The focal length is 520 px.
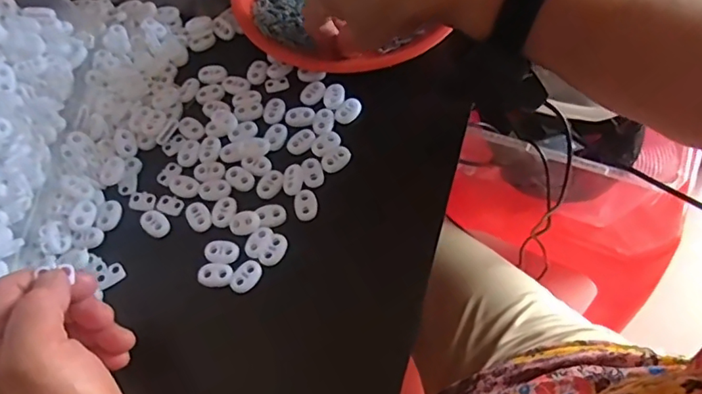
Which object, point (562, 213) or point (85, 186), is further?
point (562, 213)

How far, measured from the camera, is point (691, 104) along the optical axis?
293 millimetres

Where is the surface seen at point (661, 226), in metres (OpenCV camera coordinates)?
(0.378, 0.036, 0.629)

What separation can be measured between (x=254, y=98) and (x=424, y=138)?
5.37 inches

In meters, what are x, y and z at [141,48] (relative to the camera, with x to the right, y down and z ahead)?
(-0.169, -0.119, 0.417)

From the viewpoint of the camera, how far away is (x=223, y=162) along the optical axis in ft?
1.23

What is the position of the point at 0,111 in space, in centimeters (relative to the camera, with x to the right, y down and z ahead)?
(-23.7, -5.8, 35.1)

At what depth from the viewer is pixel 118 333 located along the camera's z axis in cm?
28.8

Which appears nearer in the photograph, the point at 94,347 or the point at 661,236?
the point at 94,347

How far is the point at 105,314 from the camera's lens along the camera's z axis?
0.934 ft

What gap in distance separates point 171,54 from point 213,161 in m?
0.11

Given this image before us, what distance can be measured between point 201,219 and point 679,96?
30.4 centimetres

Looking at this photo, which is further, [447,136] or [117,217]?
[447,136]

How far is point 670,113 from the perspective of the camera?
304 millimetres

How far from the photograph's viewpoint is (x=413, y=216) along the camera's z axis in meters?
0.42

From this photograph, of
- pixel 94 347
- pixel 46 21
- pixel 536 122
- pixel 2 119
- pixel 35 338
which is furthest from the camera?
pixel 536 122

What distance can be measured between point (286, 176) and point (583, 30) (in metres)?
0.21

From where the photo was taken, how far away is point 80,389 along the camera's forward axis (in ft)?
0.74

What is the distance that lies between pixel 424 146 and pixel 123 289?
243 mm

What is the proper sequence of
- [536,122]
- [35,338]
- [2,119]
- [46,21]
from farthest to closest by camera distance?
[536,122]
[46,21]
[2,119]
[35,338]

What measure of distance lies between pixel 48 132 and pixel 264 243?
0.17 metres

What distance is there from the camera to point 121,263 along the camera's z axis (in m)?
0.35

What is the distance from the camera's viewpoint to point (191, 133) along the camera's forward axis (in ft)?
1.27
